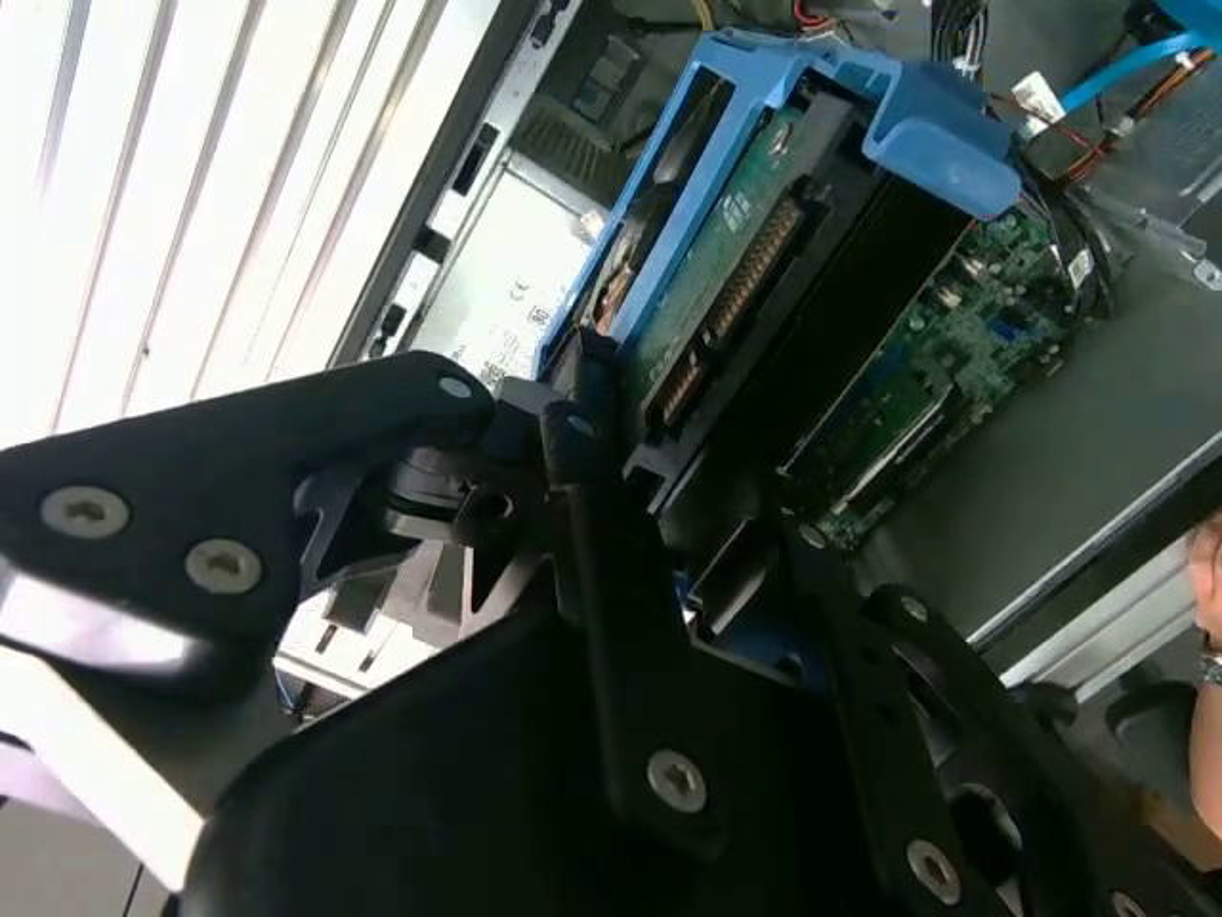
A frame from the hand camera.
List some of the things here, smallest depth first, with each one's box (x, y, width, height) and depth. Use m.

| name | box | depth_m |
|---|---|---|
| green circuit board | [624, 107, 189, 306] | 0.128 |
| blue cable | [1060, 31, 149, 84] | 0.333 |
| green circuit board | [783, 210, 294, 340] | 0.448 |

